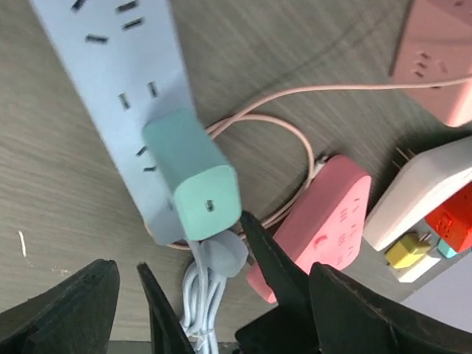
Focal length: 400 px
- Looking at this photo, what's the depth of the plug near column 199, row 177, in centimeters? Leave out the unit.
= 15.4
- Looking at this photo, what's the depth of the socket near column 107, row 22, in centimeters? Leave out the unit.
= 13.8
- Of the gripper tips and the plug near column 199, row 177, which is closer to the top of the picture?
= The plug near column 199, row 177
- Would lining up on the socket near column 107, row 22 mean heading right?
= No
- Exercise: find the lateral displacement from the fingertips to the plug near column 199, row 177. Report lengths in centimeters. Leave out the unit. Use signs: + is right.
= -0.5
